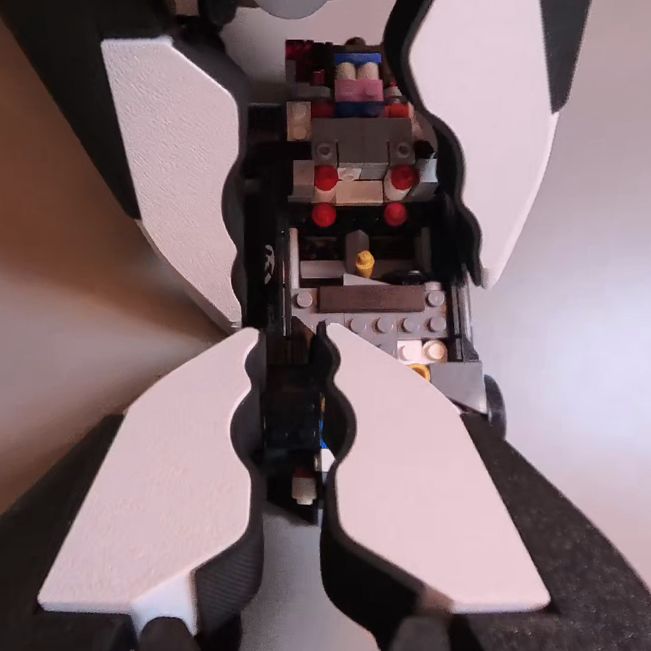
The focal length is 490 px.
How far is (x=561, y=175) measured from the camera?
7.74 inches

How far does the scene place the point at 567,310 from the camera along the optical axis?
18.5cm

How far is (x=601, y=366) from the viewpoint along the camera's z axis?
0.595 feet

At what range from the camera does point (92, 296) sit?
0.170 m

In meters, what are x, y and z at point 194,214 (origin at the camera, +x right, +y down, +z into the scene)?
(-0.034, -0.027, 0.125)

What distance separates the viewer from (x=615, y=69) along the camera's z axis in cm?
20.8

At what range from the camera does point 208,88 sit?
0.350 ft

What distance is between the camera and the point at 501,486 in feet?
0.262

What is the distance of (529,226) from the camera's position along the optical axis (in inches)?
7.52

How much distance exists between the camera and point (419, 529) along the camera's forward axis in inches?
2.81

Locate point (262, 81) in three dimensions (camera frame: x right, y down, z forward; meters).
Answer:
(-0.025, -0.091, 0.194)

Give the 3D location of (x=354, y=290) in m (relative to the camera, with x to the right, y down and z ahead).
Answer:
(0.008, -0.010, 0.151)
